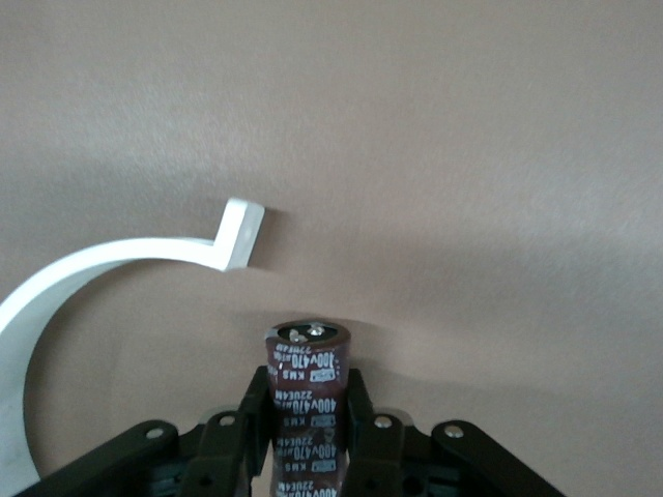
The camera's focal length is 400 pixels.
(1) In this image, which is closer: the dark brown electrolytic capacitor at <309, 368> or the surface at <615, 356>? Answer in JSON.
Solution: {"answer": "dark brown electrolytic capacitor at <309, 368>"}
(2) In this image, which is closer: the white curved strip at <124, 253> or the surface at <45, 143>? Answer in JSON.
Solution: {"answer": "white curved strip at <124, 253>"}
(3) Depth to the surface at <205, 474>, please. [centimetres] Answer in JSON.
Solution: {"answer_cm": 8.7}
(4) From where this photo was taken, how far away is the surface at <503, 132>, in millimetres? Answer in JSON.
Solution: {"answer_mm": 151}
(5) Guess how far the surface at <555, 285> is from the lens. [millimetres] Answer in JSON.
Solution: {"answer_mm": 156}
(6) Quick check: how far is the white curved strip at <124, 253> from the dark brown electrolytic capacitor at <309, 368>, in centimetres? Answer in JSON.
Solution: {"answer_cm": 7.6}
